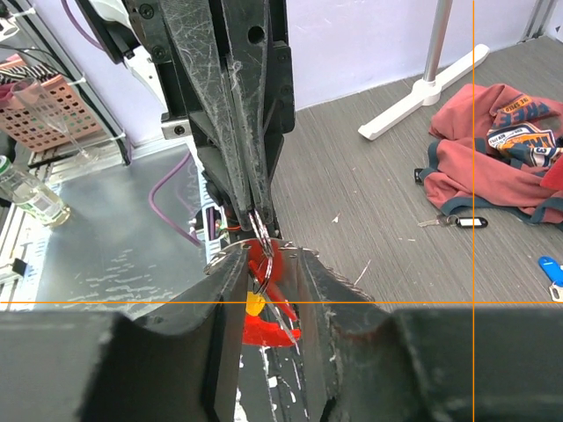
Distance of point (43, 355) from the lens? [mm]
about 32 mm
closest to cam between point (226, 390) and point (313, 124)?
point (226, 390)
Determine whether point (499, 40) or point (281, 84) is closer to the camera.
point (281, 84)
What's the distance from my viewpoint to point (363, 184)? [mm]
about 635 mm
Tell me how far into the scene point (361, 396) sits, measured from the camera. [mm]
about 52 mm
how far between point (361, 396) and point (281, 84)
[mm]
about 168 mm
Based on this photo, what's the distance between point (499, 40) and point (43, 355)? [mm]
about 1062 mm
